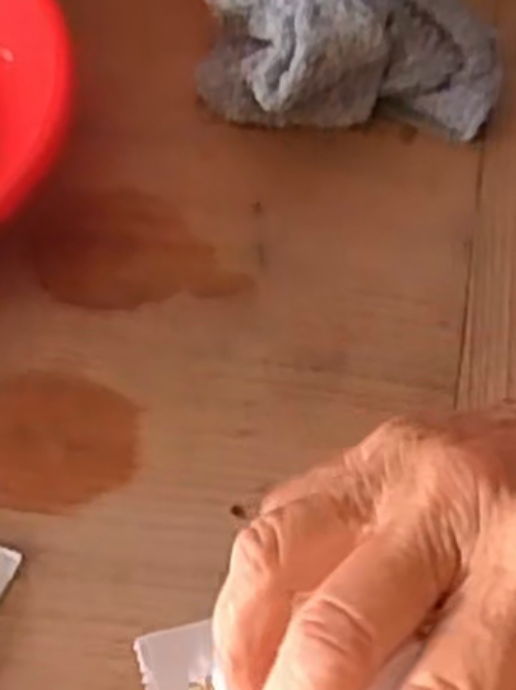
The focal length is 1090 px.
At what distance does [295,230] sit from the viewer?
1.572ft

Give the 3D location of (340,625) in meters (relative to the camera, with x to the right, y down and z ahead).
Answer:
(0.016, 0.056, 0.214)

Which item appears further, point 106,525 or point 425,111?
point 425,111

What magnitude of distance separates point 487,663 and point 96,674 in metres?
0.218

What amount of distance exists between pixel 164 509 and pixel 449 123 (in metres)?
0.213

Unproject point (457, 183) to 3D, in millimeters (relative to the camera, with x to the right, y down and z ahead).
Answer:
(88, -71, 485)

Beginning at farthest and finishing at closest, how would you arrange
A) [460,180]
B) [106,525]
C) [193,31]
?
[193,31] > [460,180] > [106,525]

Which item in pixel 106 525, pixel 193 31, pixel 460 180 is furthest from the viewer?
pixel 193 31

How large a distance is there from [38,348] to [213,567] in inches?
4.69

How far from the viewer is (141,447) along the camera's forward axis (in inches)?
17.10

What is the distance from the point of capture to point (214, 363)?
45.2 centimetres

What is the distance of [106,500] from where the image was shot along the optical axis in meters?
0.426

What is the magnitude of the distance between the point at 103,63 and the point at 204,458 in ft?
0.678

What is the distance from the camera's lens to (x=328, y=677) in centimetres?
21.3

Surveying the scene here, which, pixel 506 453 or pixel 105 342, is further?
pixel 105 342

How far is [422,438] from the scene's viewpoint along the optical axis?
0.805ft

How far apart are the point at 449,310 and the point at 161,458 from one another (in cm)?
13.1

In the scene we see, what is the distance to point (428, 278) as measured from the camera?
1.497ft

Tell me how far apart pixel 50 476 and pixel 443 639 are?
0.245 meters

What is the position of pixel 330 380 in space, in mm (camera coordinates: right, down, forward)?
(29, 14, 435)

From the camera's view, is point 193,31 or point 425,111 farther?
point 193,31

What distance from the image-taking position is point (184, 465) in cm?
42.7

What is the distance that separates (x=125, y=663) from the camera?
394 millimetres
